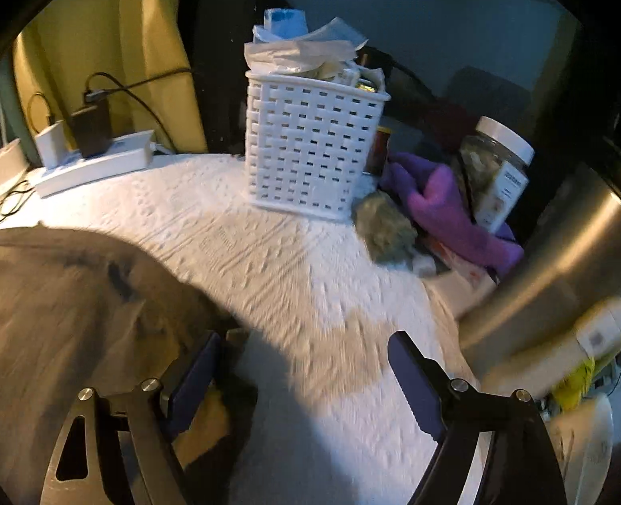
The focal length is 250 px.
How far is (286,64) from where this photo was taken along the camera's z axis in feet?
0.403

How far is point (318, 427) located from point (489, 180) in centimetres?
24.0

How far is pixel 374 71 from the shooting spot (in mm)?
120

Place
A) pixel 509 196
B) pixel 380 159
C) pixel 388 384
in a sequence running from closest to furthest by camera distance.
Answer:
pixel 388 384
pixel 509 196
pixel 380 159

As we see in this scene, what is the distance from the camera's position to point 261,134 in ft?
0.529

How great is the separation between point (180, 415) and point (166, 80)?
28.6 centimetres

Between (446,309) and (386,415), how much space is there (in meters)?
0.095

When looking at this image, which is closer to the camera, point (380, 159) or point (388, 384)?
point (388, 384)

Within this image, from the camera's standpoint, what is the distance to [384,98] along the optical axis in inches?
5.29

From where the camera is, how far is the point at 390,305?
0.164 m

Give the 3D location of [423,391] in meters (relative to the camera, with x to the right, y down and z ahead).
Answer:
(0.041, 0.049, 0.070)

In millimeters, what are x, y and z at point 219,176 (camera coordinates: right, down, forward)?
(-94, -80, 236)

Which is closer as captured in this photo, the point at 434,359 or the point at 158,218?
the point at 434,359

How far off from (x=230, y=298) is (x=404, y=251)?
0.424 feet

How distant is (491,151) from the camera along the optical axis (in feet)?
0.561

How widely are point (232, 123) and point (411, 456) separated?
0.329 meters

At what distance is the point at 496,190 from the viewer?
17.6 cm

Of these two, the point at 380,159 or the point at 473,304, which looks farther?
the point at 380,159

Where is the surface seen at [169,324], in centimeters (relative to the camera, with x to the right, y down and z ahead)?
(-8.1, 4.1, 12.0)

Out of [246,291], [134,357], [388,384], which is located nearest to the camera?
[134,357]

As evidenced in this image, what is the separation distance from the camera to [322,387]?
4.72 inches

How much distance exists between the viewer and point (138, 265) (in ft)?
0.460

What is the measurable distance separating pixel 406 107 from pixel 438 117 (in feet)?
0.149
